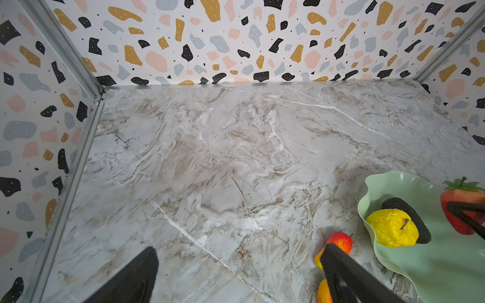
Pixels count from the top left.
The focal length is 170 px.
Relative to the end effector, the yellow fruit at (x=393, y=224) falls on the right.
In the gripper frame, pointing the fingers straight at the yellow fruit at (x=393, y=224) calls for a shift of 28.1 cm to the right and 14.8 cm down.
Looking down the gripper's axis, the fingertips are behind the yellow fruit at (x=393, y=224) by 15.9 cm.
